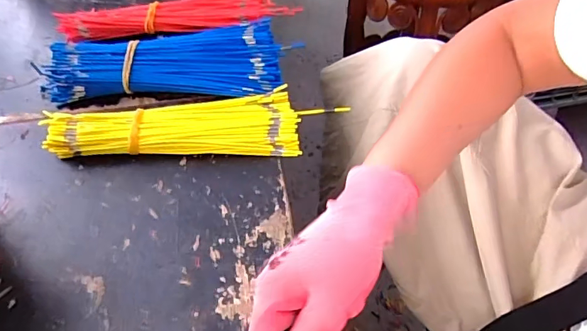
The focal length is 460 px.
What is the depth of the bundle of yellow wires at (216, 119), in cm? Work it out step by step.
Edges: (42, 113), (350, 109)
Real size ≈ 30.3 cm
Size in the image = √((350 - 42)² + (113 - 109)²) = 308 px
Depth = focal length × real size / size in the image = 460 × 30.3 / 308 = 45.3 cm
